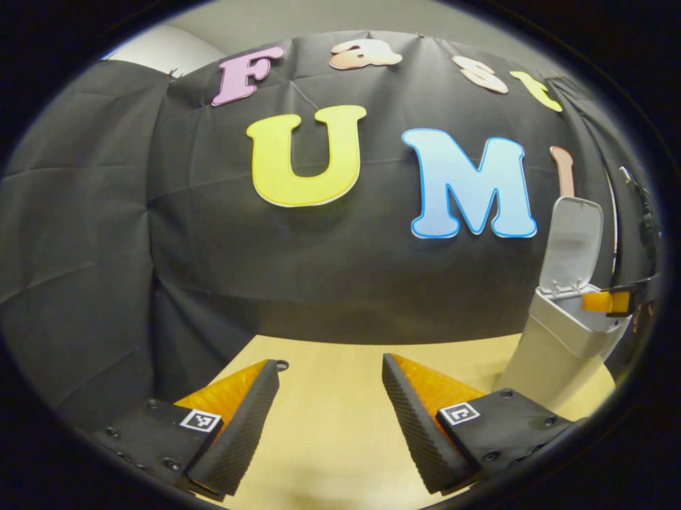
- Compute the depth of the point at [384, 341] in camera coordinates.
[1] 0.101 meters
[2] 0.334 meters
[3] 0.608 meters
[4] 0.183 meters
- [3] 0.608 meters
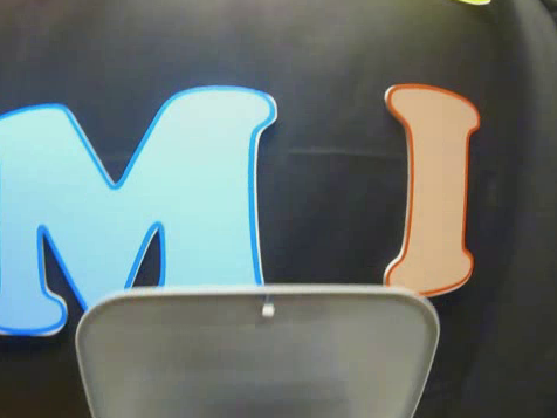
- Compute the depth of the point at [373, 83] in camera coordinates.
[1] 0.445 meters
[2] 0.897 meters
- [1] 0.445 meters
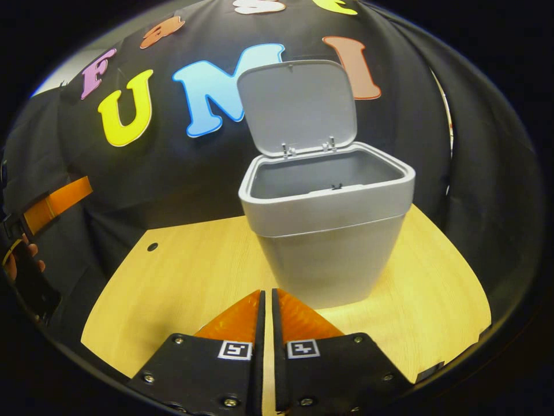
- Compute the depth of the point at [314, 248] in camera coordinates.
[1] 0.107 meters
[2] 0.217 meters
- [2] 0.217 meters
